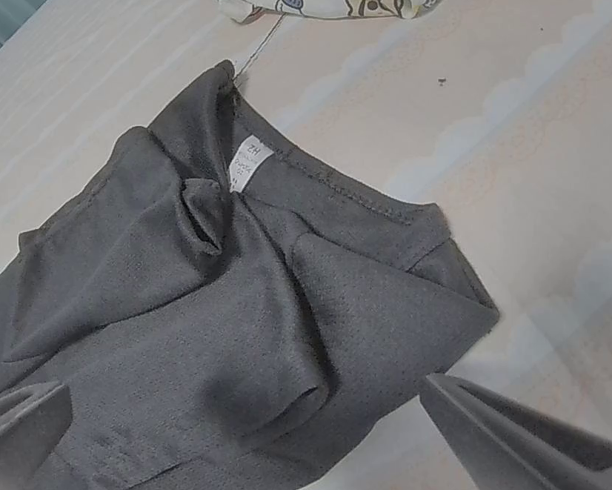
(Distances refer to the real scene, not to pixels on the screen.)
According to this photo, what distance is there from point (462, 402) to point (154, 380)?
0.118 meters

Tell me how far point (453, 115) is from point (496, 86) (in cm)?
2.5

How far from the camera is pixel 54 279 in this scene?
20.5 cm

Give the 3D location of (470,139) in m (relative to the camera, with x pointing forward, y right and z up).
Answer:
(0.154, 0.070, 0.042)

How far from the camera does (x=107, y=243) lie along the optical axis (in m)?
0.203

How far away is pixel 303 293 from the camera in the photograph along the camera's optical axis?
0.469ft

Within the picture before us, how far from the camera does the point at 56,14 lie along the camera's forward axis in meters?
0.646

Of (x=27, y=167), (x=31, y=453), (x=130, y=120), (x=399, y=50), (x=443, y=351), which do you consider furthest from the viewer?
(x=27, y=167)

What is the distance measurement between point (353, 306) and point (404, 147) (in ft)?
0.258

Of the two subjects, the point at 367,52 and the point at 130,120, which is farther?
the point at 130,120

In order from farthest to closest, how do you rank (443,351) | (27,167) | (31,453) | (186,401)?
(27,167) → (186,401) → (443,351) → (31,453)

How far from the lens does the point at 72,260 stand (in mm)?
208

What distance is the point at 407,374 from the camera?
4.66 inches

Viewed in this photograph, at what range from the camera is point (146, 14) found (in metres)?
0.361

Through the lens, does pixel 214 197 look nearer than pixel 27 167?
Yes

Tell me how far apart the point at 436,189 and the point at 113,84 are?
1.025 ft

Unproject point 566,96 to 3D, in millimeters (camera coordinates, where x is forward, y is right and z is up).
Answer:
(142, 112, 58)

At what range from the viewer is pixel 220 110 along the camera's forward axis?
0.213 meters

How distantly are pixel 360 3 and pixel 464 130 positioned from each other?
10.8 centimetres

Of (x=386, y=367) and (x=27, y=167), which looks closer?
(x=386, y=367)

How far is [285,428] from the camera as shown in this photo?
0.406ft

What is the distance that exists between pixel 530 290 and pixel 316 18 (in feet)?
0.664

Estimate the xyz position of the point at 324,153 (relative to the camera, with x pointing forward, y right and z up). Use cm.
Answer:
(18.2, 0.9, 4.4)
